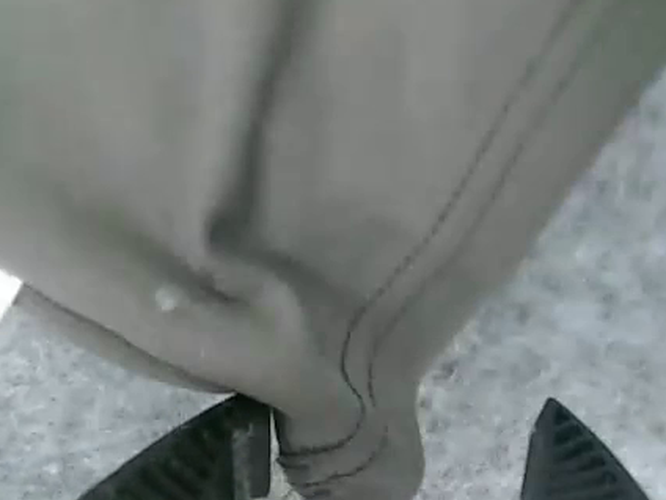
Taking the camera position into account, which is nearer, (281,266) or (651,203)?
(281,266)

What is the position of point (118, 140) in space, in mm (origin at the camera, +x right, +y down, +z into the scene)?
(-37, -19, 121)

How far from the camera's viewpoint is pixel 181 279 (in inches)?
4.97

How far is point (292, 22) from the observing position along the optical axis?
121 mm

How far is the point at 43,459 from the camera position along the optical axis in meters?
0.142

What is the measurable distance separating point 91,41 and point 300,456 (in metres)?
0.080

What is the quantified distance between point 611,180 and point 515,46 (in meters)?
0.039

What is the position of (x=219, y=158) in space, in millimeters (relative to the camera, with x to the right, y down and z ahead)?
(-20, -16, 123)

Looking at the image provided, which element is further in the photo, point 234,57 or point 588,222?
point 588,222

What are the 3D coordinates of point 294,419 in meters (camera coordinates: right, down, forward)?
(-0.007, 0.031, 0.127)

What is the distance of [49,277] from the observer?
0.122m

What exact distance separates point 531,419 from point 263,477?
0.068 m

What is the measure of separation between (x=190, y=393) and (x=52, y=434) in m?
0.029

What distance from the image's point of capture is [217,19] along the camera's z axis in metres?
0.118

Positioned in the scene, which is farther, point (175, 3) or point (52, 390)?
point (52, 390)

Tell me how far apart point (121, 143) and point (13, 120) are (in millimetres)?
17

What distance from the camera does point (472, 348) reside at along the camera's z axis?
0.500 ft

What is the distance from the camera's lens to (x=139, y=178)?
123 mm

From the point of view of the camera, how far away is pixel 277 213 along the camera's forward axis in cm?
12.9

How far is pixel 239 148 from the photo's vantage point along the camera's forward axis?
123mm

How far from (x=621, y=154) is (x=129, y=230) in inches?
3.86
